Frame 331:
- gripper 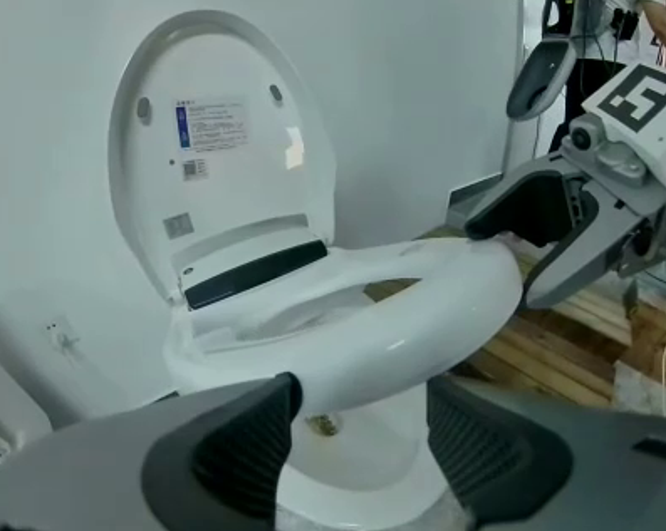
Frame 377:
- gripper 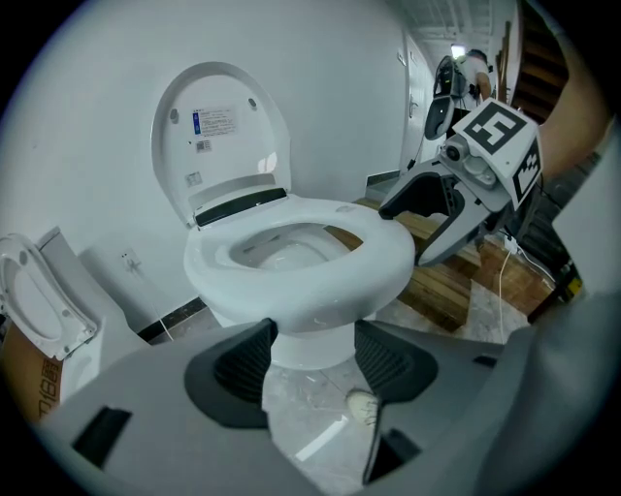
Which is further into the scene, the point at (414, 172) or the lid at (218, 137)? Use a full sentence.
Measured from the camera, the farther of the point at (414, 172) and the lid at (218, 137) is the lid at (218, 137).
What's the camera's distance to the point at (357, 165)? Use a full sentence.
In this image, the depth of the point at (357, 165) is roughly 40.4 inches.
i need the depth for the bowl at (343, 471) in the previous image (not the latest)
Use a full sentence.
The z-distance from the camera to the bowl at (343, 471) in the previous image (not the latest) is 17.7 inches.
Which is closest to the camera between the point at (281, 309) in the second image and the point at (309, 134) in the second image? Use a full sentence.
Between the point at (309, 134) in the second image and the point at (281, 309) in the second image, the nearer to the camera turns out to be the point at (281, 309) in the second image.
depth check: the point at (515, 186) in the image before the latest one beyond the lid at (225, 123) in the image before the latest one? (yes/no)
No
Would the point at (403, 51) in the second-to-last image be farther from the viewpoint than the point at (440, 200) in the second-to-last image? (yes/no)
No
